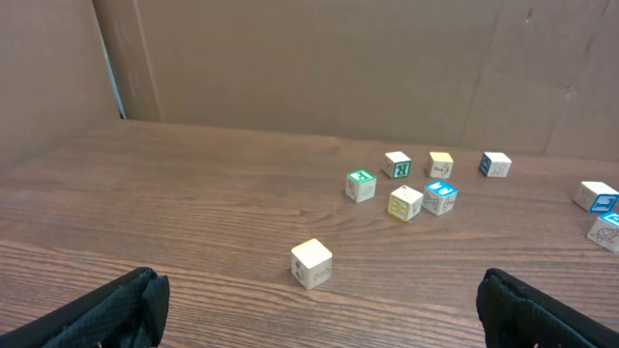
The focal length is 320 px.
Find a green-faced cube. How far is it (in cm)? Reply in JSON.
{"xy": [360, 179], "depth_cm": 42.1}
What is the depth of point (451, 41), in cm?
51.7
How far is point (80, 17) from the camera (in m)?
0.598
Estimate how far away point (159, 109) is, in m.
0.700
